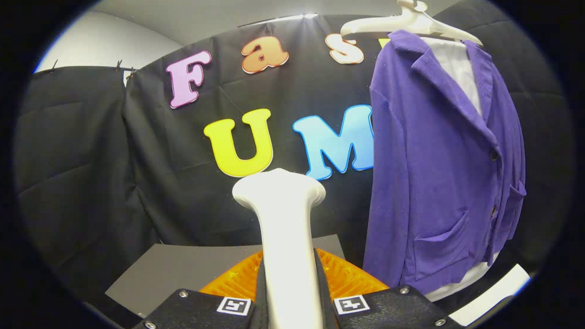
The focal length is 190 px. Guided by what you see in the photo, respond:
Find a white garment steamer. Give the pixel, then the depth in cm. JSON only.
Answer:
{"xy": [286, 226], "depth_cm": 13.1}

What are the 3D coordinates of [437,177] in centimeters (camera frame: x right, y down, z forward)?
(22.5, 2.1, 23.9)

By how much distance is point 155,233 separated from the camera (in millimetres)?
708

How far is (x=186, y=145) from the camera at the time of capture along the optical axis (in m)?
0.793

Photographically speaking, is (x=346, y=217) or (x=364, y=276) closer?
(x=364, y=276)

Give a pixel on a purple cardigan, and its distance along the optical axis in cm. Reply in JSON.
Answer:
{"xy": [439, 167], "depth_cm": 23.7}

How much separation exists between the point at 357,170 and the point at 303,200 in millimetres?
728

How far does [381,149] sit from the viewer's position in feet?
0.922

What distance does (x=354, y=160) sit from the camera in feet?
2.702

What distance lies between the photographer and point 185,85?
76.6 cm

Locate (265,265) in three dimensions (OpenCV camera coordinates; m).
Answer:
(-0.018, 0.076, 0.109)

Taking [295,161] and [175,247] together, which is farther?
[295,161]

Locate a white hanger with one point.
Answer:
[410,22]

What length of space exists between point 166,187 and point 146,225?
247 millimetres

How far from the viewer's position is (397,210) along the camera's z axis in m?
0.271

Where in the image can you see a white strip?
(492, 296)

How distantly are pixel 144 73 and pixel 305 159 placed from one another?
0.994 metres

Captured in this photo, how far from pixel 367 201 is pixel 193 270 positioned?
768 mm

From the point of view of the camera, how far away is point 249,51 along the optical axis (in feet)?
2.629

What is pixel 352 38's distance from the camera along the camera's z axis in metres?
0.277
